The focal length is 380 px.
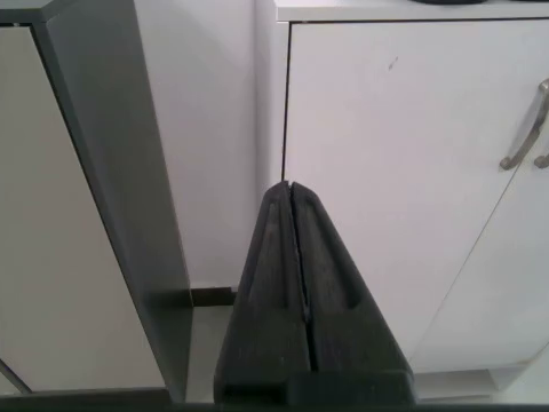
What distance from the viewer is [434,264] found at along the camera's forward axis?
494mm

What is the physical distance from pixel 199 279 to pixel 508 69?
713 millimetres

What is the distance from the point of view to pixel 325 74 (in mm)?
320

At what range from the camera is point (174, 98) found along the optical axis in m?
0.583

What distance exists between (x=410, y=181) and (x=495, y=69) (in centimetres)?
12.9

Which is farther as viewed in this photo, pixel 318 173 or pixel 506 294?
pixel 506 294

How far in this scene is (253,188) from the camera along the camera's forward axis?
2.316 ft

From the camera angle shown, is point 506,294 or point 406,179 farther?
point 506,294

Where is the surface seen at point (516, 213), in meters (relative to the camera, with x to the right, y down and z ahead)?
(0.287, 0.009, 0.448)

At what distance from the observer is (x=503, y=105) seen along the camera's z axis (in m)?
0.363

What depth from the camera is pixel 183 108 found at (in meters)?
0.594

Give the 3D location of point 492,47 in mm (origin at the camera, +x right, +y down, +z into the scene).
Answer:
(188, -137, 328)

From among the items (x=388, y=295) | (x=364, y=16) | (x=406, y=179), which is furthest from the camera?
(x=388, y=295)

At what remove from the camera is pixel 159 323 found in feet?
1.825

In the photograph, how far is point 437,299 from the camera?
545 mm

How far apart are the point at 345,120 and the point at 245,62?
26.9cm

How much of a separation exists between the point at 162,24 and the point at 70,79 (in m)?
0.254

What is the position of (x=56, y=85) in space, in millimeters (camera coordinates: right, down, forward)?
(-182, -101, 302)

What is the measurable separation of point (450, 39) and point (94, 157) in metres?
0.336

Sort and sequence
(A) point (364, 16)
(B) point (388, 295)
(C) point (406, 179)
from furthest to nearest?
1. (B) point (388, 295)
2. (C) point (406, 179)
3. (A) point (364, 16)

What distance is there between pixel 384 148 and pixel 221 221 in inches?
17.60

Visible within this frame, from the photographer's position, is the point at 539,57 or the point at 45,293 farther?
the point at 45,293

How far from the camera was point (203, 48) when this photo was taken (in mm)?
539
